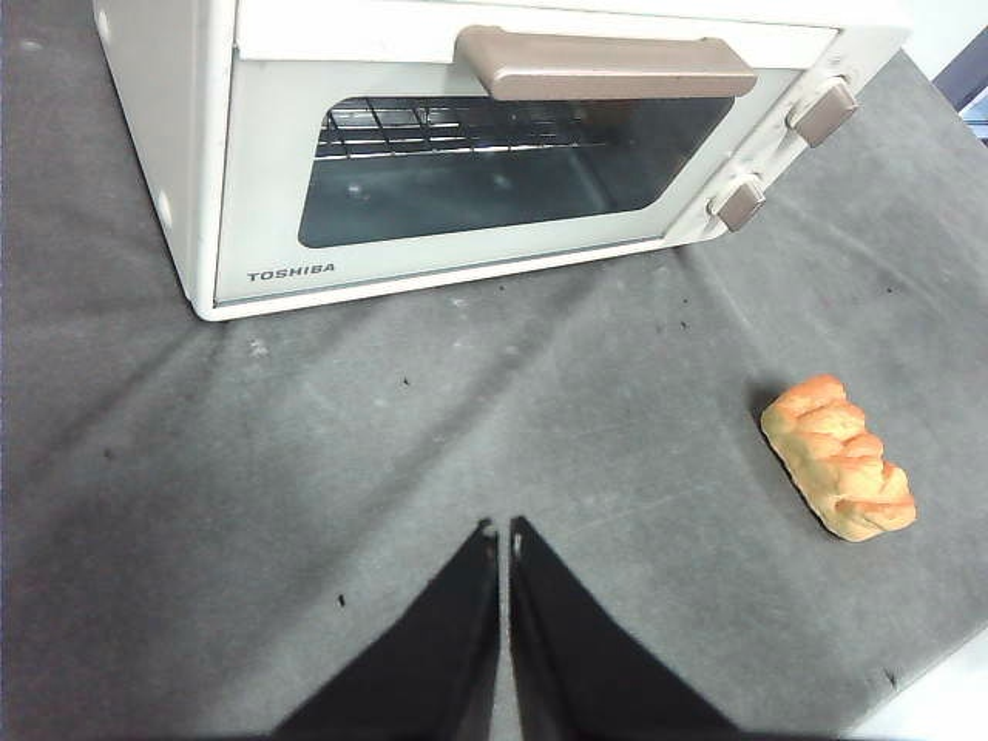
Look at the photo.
> What's the planar correction from the current tool axis to the beige handle? Report lengths in millimetres. Digits only. Positive means left and up.
-39, 87
> What distance lies between the bread and the tips of the gripper? Report lengths in millimetres. Digits only.
357
> how far forward along the approach axis is the beige handle relative to the finger tips
Report lengths in millimetres. Digits only.
169
